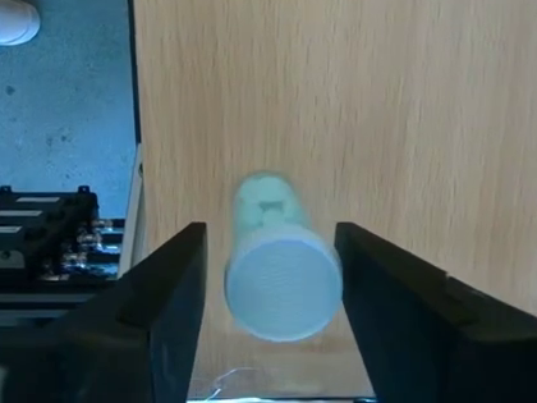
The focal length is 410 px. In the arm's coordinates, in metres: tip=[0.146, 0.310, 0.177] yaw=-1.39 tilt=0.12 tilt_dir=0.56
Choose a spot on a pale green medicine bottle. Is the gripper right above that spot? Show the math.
Pale green medicine bottle: pixel (271, 243)
Spot straight below the gripper: (277, 239)
Offset right in the picture ~ -0.002 m
Offset up in the picture ~ 0.011 m
Picture right, in the arm's axes = (cos(yaw), sin(yaw)) = (cos(-1.39), sin(-1.39)) = (0.180, -0.984)
Picture up, in the arm's axes = (-sin(yaw), cos(yaw)) = (0.984, 0.180)
Move = offset right * picture right + offset up * picture up = -0.002 * (0.180, -0.984) + 0.011 * (0.984, 0.180) = (0.010, 0.004) m
Goal = tip + move = (0.146, 0.310) + (0.010, 0.004) = (0.156, 0.314) m
Distance to move = sqrt(0.010**2 + 0.004**2) = 0.011 m
Lined up (within 0.02 m)? 0.011 < 0.02, so yes
